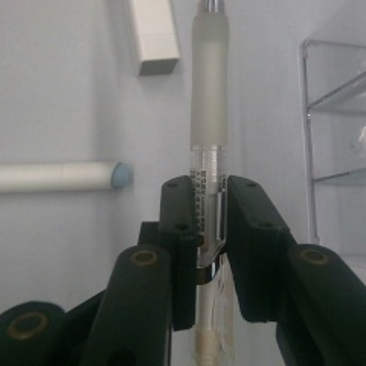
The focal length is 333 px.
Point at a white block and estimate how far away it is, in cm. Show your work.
Location: (154, 35)
Endpoints: (137, 38), (175, 33)
Size in the image = √((175 − 137)² + (38 − 33)²) = 38 px
Actual size ≈ 1.7 cm
Distance = focal length × actual size / size in the image = 333 × 1.7 / 38 = 14.9 cm
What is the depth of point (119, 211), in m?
0.155
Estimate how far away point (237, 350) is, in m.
0.159
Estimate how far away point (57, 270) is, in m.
0.146
